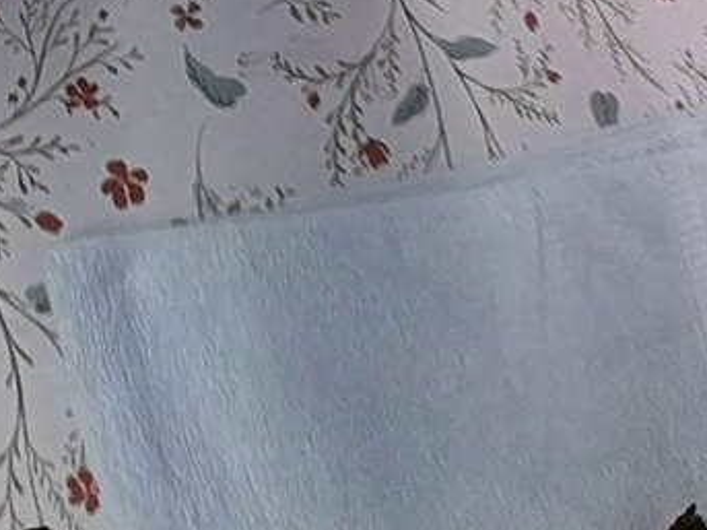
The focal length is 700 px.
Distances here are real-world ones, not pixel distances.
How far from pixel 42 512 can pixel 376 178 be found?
16.9 cm

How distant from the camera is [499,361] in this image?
0.27 m

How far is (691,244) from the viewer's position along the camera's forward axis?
1.029 feet

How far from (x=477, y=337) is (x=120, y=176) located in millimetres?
145

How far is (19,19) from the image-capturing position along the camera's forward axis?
0.733ft

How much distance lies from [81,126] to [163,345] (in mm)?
80

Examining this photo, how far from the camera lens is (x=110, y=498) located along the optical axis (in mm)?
217

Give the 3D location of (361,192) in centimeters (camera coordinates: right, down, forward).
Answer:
(0.3, -2.7, 25.9)

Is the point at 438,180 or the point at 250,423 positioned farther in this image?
the point at 438,180

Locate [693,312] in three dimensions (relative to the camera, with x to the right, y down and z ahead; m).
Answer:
(0.162, 0.025, 0.309)

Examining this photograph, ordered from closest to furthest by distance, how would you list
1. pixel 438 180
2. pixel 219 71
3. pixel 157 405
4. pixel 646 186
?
pixel 157 405
pixel 219 71
pixel 438 180
pixel 646 186

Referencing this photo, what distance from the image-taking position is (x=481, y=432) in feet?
0.87

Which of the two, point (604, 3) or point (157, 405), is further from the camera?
point (604, 3)

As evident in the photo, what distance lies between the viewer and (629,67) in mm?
314

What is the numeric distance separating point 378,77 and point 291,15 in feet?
0.14

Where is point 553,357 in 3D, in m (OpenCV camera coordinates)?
(0.082, 0.039, 0.279)

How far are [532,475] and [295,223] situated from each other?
138 millimetres

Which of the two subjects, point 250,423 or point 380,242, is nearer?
point 250,423

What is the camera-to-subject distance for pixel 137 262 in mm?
229

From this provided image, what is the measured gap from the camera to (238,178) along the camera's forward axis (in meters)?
0.24

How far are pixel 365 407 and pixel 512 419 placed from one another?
2.44 inches

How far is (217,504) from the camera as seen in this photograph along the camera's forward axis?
228 millimetres

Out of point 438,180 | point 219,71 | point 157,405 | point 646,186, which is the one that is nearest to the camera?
point 157,405
